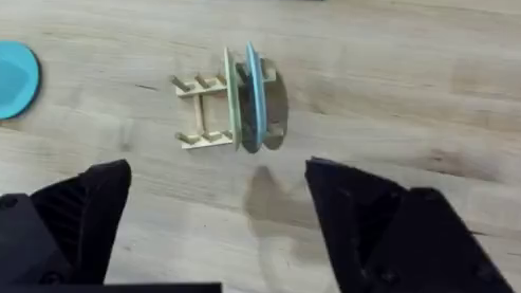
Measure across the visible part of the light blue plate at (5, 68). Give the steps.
True size ≈ 11.5 cm
Edges: (4, 41), (4, 118)
Size in the image = 118 − 41 = 77 px
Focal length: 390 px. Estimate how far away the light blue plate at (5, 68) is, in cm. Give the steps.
Distance from the camera = focal length × true size / size in the image = 390 × 11.5 / 77 = 58.2 cm
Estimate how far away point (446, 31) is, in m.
0.44
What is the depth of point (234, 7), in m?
0.50
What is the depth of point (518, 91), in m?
0.42
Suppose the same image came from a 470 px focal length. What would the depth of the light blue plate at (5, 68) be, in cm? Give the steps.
Distance from the camera = focal length × true size / size in the image = 470 × 11.5 / 77 = 70.2 cm
